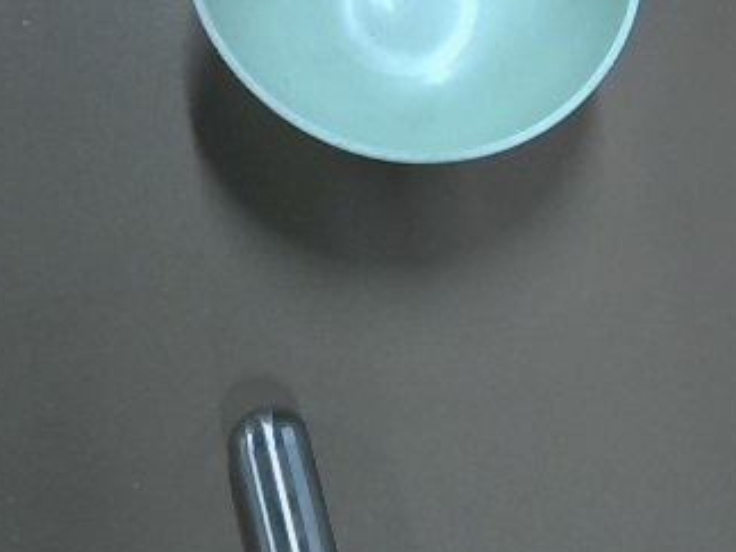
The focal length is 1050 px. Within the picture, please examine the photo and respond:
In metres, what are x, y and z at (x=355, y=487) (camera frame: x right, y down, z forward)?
(-0.004, 0.066, 0.337)

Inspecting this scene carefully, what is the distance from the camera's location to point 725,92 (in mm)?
358

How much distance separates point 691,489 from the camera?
34.5 centimetres

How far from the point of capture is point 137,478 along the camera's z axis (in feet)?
1.09

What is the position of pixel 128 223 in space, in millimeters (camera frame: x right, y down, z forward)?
(-75, -17, 339)

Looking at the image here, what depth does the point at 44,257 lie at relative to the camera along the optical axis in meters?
0.34

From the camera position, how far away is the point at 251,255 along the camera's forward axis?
34.1 centimetres

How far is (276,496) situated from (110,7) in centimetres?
16.4

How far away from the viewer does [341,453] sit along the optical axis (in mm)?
337

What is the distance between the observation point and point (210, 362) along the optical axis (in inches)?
13.26

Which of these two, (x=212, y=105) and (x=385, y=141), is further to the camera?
(x=212, y=105)

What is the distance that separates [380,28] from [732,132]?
12.8cm

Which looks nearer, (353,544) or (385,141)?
(385,141)

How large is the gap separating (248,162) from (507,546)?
0.488 ft

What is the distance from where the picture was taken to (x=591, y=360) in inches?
13.62

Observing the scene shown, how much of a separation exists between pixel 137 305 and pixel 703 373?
18.6cm

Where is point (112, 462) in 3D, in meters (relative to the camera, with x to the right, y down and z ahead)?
(-0.077, 0.056, 0.332)

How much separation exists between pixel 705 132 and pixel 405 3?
11.3 centimetres

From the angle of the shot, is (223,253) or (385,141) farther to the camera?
(223,253)

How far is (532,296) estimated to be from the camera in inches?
13.64

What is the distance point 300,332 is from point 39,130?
10.4cm
